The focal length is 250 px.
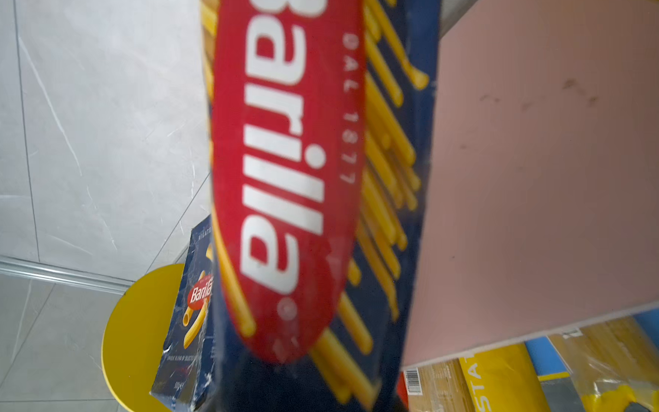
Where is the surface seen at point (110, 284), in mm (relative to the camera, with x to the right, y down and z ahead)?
(-702, 236, 739)

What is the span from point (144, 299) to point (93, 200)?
29.3cm

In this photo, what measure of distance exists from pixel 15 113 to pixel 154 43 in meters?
0.247

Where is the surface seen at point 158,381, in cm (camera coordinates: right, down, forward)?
(-19.1, 18.4, 26.1)

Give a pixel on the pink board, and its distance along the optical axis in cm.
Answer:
(546, 162), 13.2 cm

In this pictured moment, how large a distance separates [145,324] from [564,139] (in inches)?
17.47

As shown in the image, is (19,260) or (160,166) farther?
(19,260)

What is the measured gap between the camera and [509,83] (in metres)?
0.160

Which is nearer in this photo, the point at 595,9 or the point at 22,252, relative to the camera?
the point at 595,9

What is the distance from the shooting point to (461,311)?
0.136 meters

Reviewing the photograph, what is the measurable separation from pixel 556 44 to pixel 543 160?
0.065 metres

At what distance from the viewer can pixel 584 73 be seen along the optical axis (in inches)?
5.25

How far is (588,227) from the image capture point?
113mm

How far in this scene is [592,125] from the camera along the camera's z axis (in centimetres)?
12.4

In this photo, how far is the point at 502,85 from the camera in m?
0.162

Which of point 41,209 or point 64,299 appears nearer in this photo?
point 41,209

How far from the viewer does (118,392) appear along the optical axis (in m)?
0.267

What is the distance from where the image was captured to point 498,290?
0.127 meters
